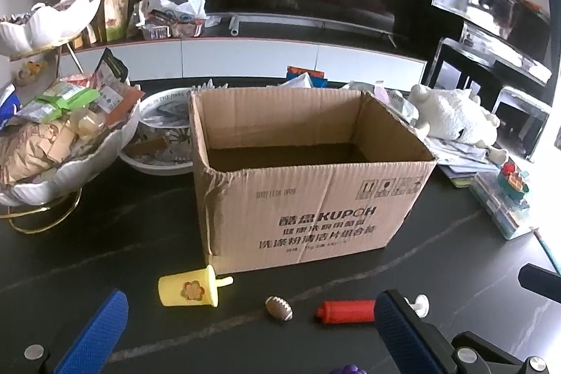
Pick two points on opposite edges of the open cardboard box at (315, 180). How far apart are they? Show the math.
Physical size ≈ 20.8 cm
Edges: (308, 87), (322, 260)
Size in pixels = √((322 − 308)² + (260 − 87)²) = 174 px
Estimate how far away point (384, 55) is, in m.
1.26
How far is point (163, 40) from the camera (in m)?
1.15
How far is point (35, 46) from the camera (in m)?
0.28
